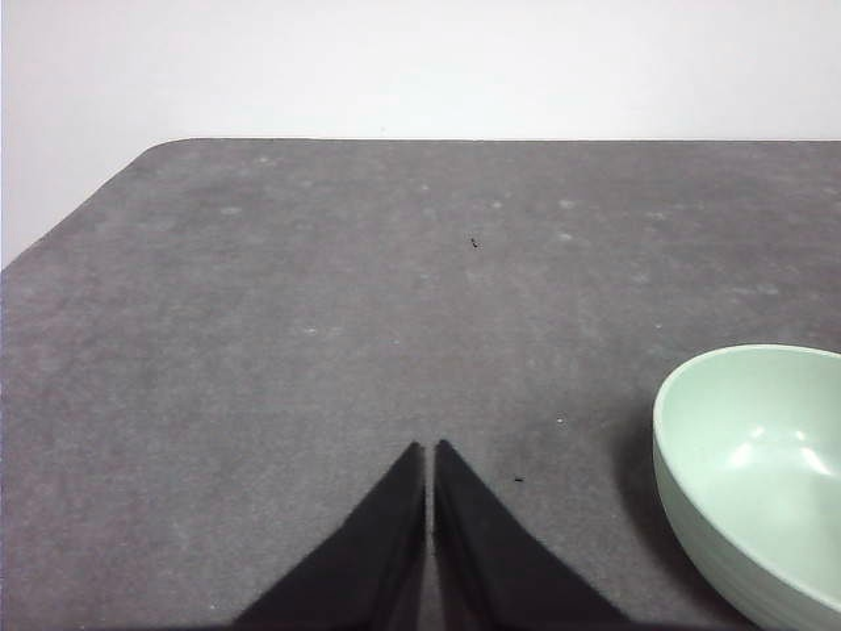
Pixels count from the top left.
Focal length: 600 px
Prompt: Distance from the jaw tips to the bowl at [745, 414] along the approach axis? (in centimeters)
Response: 13.4

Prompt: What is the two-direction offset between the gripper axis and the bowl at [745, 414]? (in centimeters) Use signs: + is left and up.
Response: [-14.1, -6.6]

